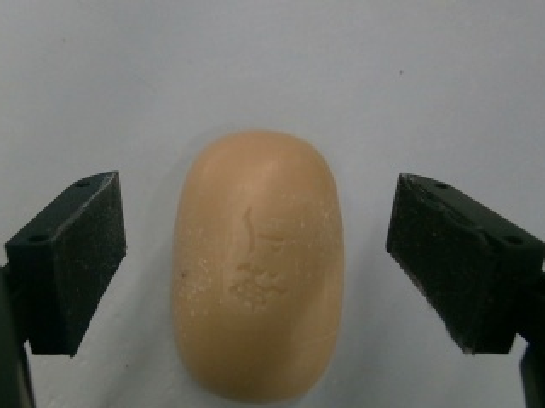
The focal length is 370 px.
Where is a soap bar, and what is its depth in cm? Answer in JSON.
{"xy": [259, 232], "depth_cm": 11.8}
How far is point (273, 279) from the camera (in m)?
0.12
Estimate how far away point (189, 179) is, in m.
0.13
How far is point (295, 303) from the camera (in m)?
0.12
